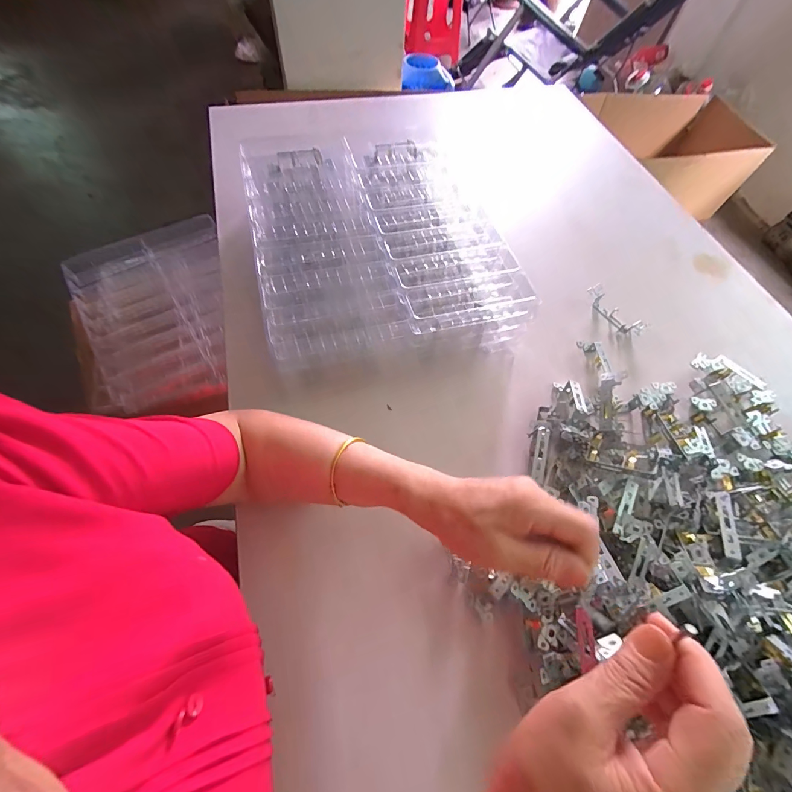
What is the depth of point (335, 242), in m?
0.503
